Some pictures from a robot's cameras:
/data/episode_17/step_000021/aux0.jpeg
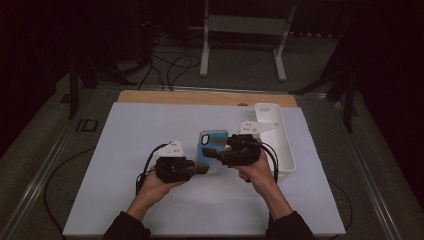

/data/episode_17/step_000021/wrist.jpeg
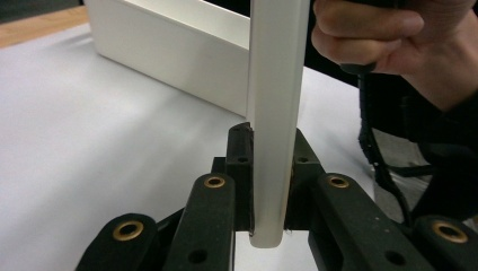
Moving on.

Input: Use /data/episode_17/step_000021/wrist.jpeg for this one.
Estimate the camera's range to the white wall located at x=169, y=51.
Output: 30.0 cm
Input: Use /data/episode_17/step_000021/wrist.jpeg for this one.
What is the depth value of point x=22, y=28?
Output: 39.2 cm
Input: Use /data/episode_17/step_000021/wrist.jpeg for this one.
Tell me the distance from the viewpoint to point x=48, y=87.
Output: 28.5 cm
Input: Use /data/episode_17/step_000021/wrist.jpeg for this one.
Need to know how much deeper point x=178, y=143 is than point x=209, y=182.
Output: 19.5 cm
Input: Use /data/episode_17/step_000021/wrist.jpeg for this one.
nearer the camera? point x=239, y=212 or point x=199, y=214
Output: Point x=199, y=214
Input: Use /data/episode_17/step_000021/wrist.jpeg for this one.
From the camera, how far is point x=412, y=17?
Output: 14.7 cm
